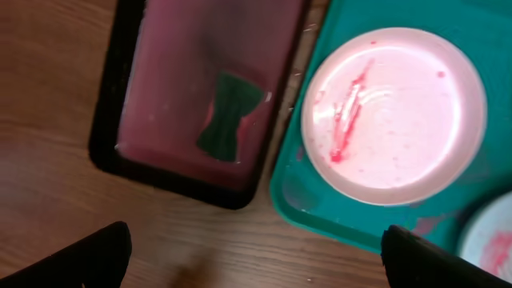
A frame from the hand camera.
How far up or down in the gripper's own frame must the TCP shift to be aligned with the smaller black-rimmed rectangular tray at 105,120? Down: 0.028 m
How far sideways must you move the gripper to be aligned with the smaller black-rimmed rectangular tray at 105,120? Left: 0.167 m
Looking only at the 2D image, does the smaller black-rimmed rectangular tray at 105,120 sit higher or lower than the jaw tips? Higher
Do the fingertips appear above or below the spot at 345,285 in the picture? Above
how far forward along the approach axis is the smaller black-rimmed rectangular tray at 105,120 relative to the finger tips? Approx. 0.195 m
